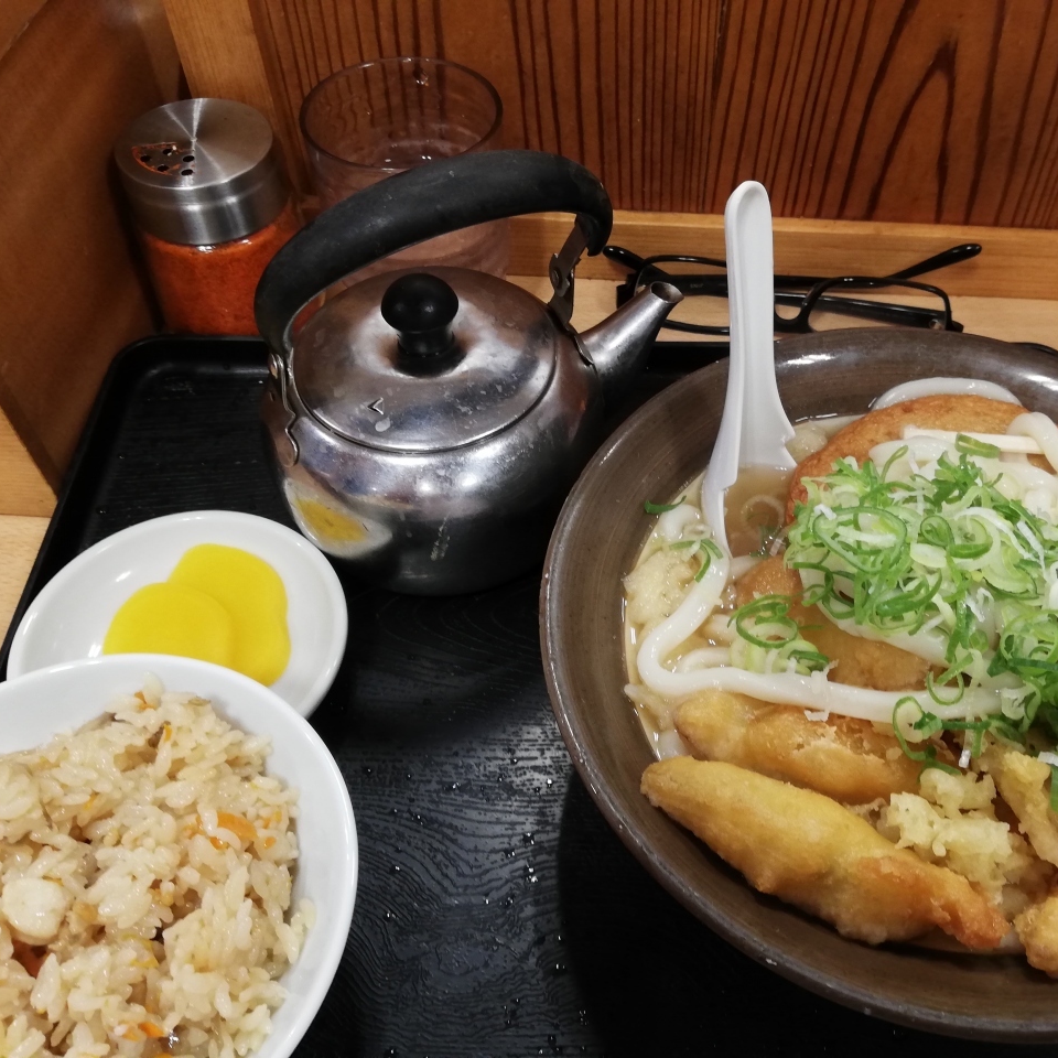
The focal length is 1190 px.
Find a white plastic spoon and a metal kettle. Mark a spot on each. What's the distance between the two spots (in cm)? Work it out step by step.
White plastic spoon: at (748, 358), depth ≈ 36.3 cm
Metal kettle: at (442, 376), depth ≈ 36.8 cm
Gap across the image ≈ 9.4 cm
Depth gap = 36.8 − 36.3 = 0.5 cm
Distance = √(gap across the image² + depth gap²) = √(9.4² + 0.5²) = 9.4 cm
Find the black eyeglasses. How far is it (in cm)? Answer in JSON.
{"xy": [796, 293], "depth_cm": 50.0}
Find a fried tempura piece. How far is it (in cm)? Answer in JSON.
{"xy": [819, 855], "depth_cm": 29.0}
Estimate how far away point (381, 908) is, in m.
0.348
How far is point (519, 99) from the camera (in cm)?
46.9
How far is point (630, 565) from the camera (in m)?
0.370
